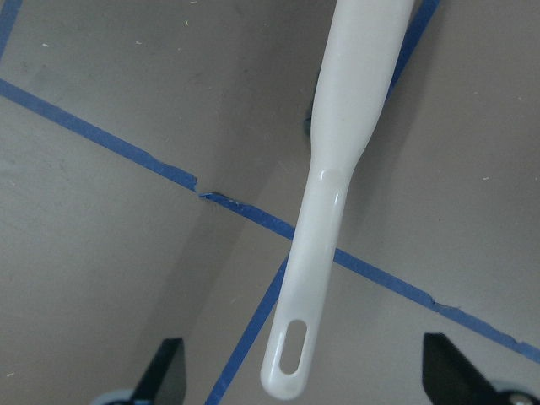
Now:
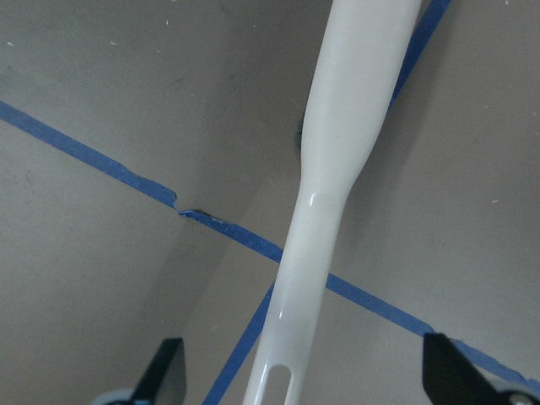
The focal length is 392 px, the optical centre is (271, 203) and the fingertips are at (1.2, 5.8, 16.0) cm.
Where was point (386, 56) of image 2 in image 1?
[384, 48]
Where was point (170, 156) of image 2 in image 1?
[191, 144]
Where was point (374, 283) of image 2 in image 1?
[377, 256]
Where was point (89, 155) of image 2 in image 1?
[117, 145]
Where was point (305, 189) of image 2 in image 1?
[315, 167]
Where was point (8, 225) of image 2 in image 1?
[43, 210]
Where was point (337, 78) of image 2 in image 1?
[342, 67]
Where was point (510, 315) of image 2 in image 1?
[502, 284]
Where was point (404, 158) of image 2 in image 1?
[402, 140]
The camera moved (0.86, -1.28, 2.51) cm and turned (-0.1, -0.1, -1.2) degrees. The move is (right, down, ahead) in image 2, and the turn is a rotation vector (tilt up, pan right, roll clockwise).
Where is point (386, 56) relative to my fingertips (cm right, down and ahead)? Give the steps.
Match in image 1: (384, 48)
Lens distortion: small
Without the rotation = (384, 48) rotated by (0.1, 0.1, 1.2) degrees = (388, 50)
Parallax in y = 50 - 56 = -6 px, too small to triangulate
Depth by eye ≈ 17.7 cm
Right of the camera = (x - centre x) * depth / focal length = (386 - 271) * 17.7 / 392 = 5.2 cm
Down from the camera = (y - centre y) * depth / focal length = (56 - 203) * 17.7 / 392 = -6.6 cm
From the fingertips = (right, down, depth) - fingertips = (5.2, -6.6, 17.7) - (1.2, 5.8, 16.0) = (4.0, -12.4, 1.7) cm
Between the fingers? no
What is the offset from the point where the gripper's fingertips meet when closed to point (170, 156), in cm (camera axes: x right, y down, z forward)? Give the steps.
Match in image 1: (191, 144)
Lens distortion: small
Without the rotation = (191, 144) rotated by (0.1, 0.1, 1.2) degrees = (193, 142)
Parallax in x = 193 - 170 = 23 px
Pixels from centre = 193 - 271 = -78 px
Depth = (focal length * move right - pixels from centre * move ahead) / parallax = (392 * 0.86 - (-78) * 2.51) / 23 = (337.12 - (-195.78)) / 23 = 532.9 / 23 = 23.2 cm
Right of the camera = (x - centre x) * depth / focal length = (170 - 271) * 23.2 / 392 = -6.0 cm
Down from the camera = (y - centre y) * depth / focal length = (156 - 203) * 23.2 / 392 = -2.8 cm
From the fingertips = (right, down, depth) - fingertips = (-6.0, -2.8, 23.2) - (1.2, 5.8, 16.0) = (-7.2, -8.6, 7.2) cm
Between the fingers? no
